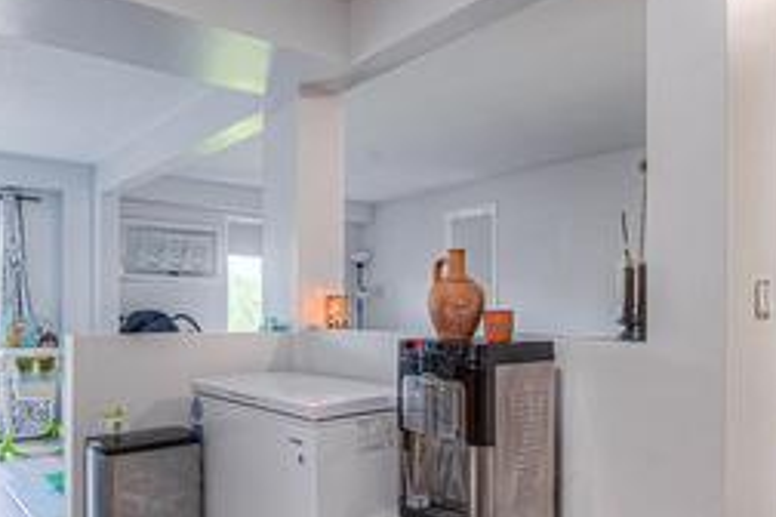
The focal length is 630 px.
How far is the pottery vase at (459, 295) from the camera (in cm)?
190.5
